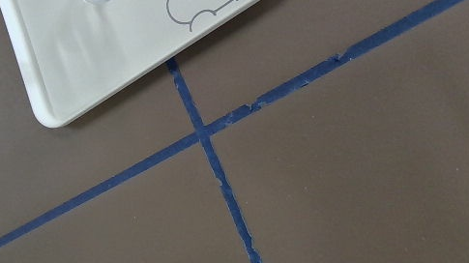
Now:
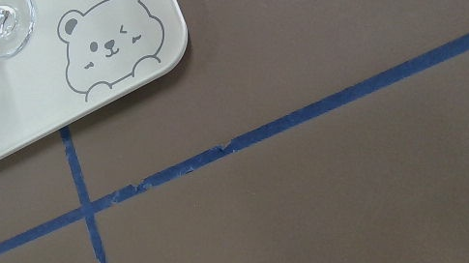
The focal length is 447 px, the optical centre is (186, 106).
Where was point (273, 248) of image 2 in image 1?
[401, 149]
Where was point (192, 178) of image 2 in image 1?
[309, 91]
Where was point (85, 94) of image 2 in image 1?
[189, 24]
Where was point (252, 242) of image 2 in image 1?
[378, 144]
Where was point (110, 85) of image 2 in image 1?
[214, 12]
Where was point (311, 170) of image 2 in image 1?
[437, 68]
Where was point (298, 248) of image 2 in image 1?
[428, 146]
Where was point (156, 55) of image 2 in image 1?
out of view
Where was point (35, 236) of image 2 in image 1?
[152, 164]
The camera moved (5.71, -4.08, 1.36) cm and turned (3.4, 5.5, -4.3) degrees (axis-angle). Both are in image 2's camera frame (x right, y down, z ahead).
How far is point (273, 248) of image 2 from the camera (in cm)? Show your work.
In image 1: (401, 149)
Lens distortion: small
Corrected for the turn = (401, 149) rotated by (-3.4, -5.5, 4.3) degrees = (347, 188)
Disparity in x = 347 − 273 = 74 px
Pixels from centre = 347 − 186 = 161 px
Depth = (focal length × move right − pixels from centre × move ahead) ÷ disparity = (447 × 5.71 − 161 × 1.36) ÷ 74 = (2552.37 − 218.96) ÷ 74 = 2333.41 ÷ 74 = 31.5 cm
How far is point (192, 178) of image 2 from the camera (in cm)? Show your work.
In image 1: (309, 91)
Lens distortion: small
Corrected for the turn = (309, 91) rotated by (-3.4, -5.5, 4.3) degrees = (264, 125)
Disparity in x = 264 − 192 = 72 px
Pixels from centre = 264 − 186 = 78 px
Depth = (focal length × move right − pixels from centre × move ahead) ÷ disparity = (447 × 5.71 − 78 × 1.36) ÷ 72 = (2552.37 − 106.08) ÷ 72 = 2446.29 ÷ 72 = 34.0 cm
